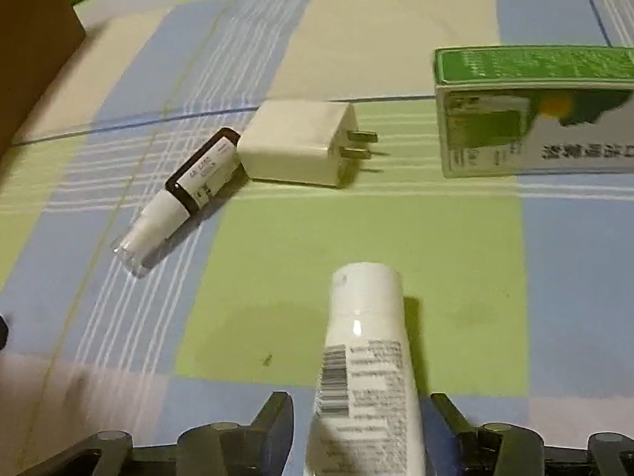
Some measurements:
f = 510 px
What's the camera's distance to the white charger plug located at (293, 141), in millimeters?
245 millimeters
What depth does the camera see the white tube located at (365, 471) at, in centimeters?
12.8 centimeters
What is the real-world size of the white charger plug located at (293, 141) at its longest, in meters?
0.067 meters
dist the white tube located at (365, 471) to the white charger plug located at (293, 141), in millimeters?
171 millimeters
